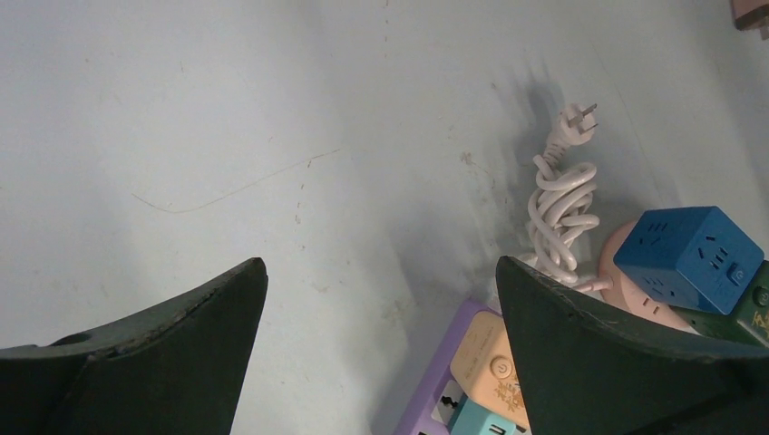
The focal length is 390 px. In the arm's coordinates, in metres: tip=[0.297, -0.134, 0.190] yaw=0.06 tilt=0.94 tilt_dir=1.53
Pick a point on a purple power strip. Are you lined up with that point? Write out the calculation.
Purple power strip: at (414, 412)
Spot straight below the gripper: (354, 250)
Offset right in the image: about 0.049 m
Offset up in the image: about -0.132 m
Image right, in the arm's axes = (cos(yaw), sin(yaw)) = (cos(0.06), sin(0.06)) = (0.998, 0.060)
Image up, in the arm's axes = (-sin(yaw), cos(yaw)) = (-0.060, 0.998)
Move = offset right * image right + offset up * image up = 0.049 * (0.998, 0.060) + (-0.132) * (-0.060, 0.998) = (0.057, -0.129) m
New position = tip + move = (0.297, -0.134) + (0.057, -0.129) = (0.354, -0.263) m
Distance to move = sqrt(0.057^2 + (-0.129)^2) = 0.141 m
Lined up (within 0.02 m)? 0.141 >= 0.02, so no
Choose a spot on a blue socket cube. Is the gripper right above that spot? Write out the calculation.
Blue socket cube: at (687, 256)
Spot straight below the gripper: (354, 250)
Offset right in the image: about 0.230 m
Offset up in the image: about -0.003 m
Image right, in the arm's axes = (cos(yaw), sin(yaw)) = (cos(0.06), sin(0.06)) = (0.998, 0.060)
Image up, in the arm's axes = (-sin(yaw), cos(yaw)) = (-0.060, 0.998)
Move = offset right * image right + offset up * image up = 0.230 * (0.998, 0.060) + (-0.003) * (-0.060, 0.998) = (0.230, 0.011) m
New position = tip + move = (0.297, -0.134) + (0.230, 0.011) = (0.527, -0.123) m
Distance to move = sqrt(0.230^2 + 0.011^2) = 0.230 m
Lined up (within 0.02 m)? 0.230 >= 0.02, so no
